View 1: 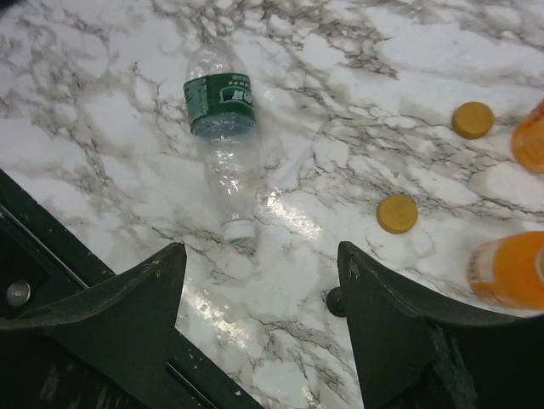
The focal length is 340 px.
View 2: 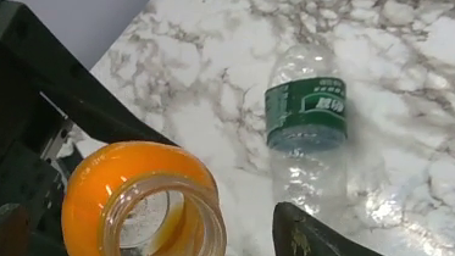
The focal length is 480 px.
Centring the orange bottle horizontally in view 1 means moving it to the left.
